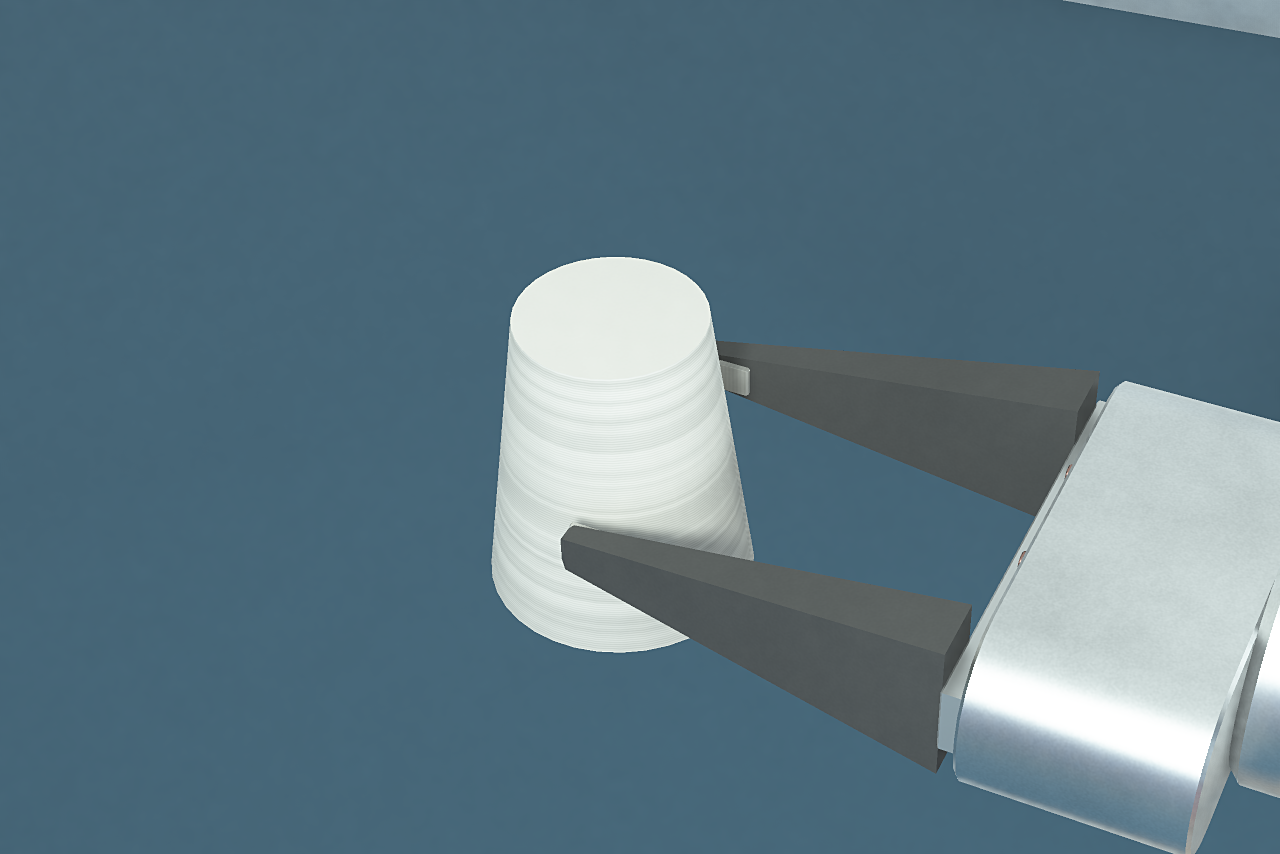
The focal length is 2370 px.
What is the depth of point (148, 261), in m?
2.68
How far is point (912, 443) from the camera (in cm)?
62.6
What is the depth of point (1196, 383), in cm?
257.3
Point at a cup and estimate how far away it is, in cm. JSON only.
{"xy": [610, 442], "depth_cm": 58.5}
